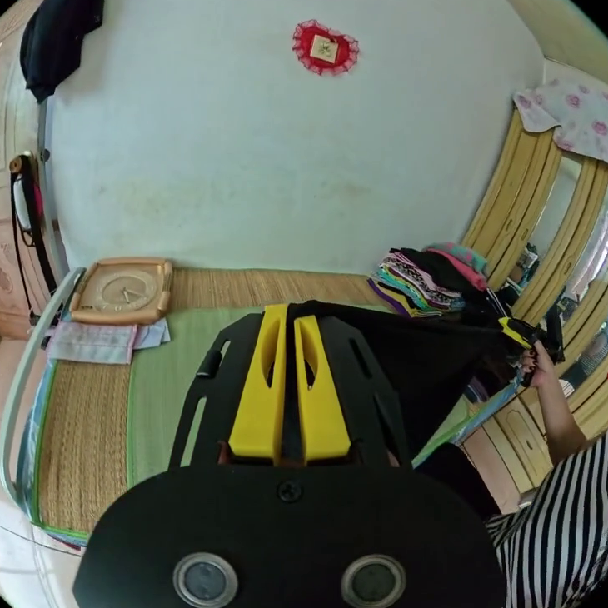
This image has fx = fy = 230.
range to the spot at (342, 289) = 130.4 centimeters.
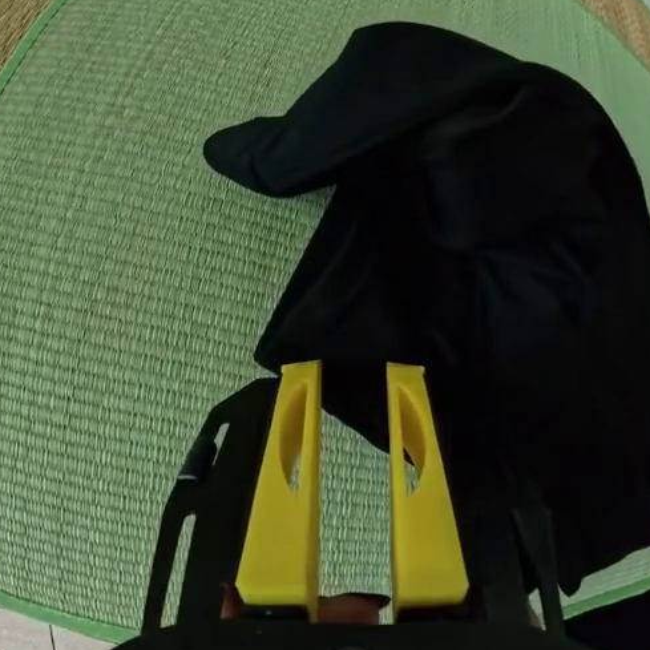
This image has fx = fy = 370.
range to the spot at (235, 351) = 20.7 centimeters.
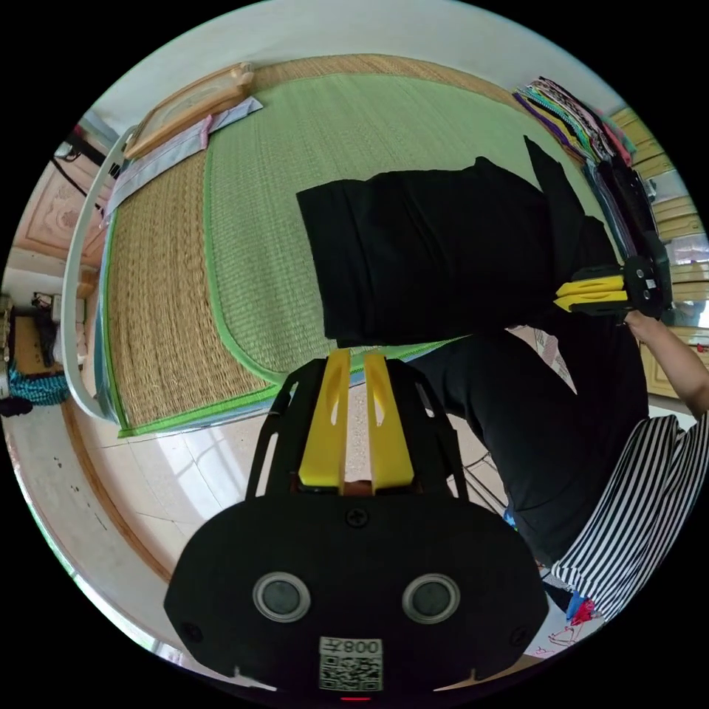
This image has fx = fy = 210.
range to the spot at (187, 317) = 24.1 centimeters.
